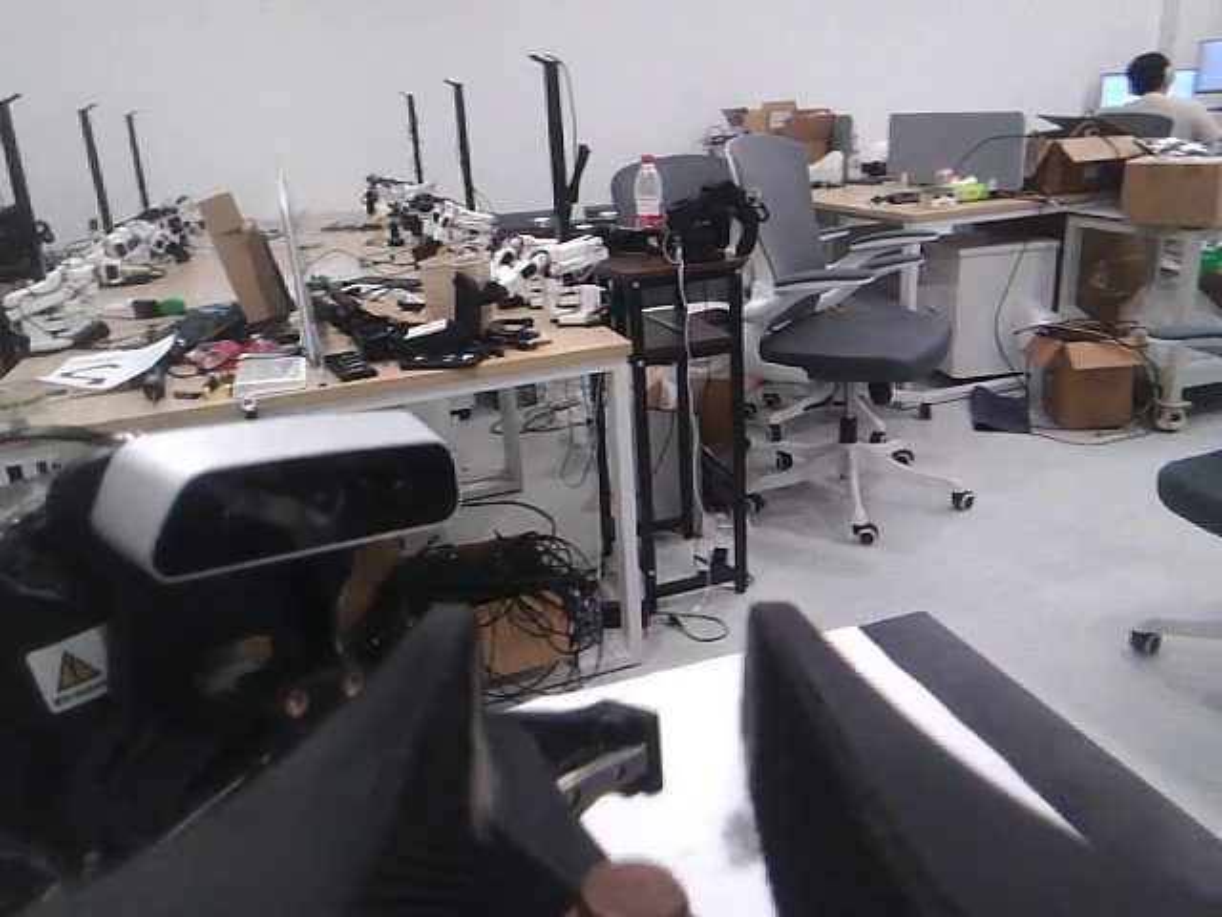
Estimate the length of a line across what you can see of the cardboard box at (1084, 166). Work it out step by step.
Physical span ~ 18.7 cm
Edge pixels: (1084, 138), (1084, 191)
Span in pixels = 191 - 138 = 53 px
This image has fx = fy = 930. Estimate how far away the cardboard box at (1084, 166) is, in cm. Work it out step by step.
Distance = focal length * physical span / span in pixels = 930 * 18.7 / 53 = 328.1 cm
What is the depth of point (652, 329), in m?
2.176
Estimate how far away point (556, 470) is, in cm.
315.3
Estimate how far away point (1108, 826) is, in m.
0.601
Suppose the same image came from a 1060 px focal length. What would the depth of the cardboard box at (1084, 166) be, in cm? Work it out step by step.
Distance = focal length * physical span / span in pixels = 1060 * 18.7 / 53 = 374.0 cm
